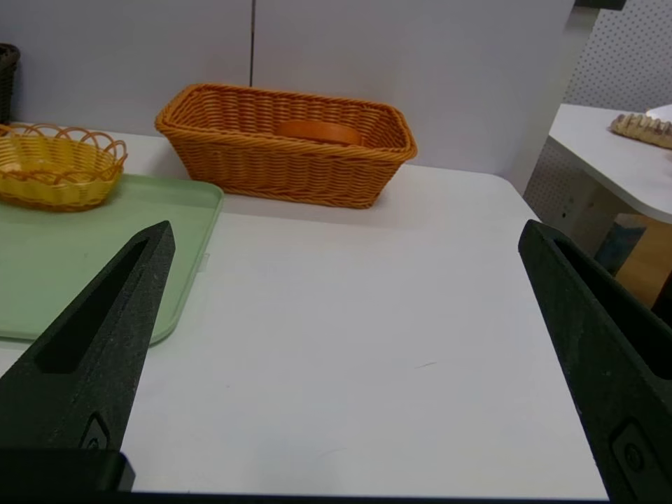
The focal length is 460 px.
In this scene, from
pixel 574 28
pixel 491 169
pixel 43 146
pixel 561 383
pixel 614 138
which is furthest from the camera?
pixel 614 138

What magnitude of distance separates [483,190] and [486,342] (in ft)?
1.059

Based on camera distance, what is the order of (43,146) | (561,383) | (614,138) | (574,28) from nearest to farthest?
(561,383), (43,146), (574,28), (614,138)

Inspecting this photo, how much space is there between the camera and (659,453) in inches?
2.80

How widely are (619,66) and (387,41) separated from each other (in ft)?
3.881

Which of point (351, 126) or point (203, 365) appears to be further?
point (351, 126)

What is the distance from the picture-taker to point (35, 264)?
38.1 centimetres

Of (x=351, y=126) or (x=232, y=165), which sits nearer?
(x=232, y=165)

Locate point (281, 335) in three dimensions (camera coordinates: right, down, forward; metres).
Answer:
(-0.044, 0.067, 0.359)

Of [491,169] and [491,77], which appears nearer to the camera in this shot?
[491,77]

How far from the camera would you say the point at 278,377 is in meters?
0.324

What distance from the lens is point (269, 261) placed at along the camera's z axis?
436mm

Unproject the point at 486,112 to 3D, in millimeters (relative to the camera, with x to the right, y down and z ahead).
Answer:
(214, -200, 666)

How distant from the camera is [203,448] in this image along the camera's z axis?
27.1cm

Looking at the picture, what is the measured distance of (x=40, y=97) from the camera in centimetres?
63.0

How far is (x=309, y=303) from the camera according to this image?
0.396 m

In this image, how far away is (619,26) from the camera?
1365mm

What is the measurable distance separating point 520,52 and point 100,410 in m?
0.680

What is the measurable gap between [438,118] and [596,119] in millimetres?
696

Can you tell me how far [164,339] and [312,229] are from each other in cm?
21.2

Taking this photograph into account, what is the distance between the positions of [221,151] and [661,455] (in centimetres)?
47.4

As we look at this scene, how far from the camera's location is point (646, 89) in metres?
1.479

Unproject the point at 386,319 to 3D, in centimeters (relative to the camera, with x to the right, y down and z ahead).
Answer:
(4.2, 5.8, 39.4)
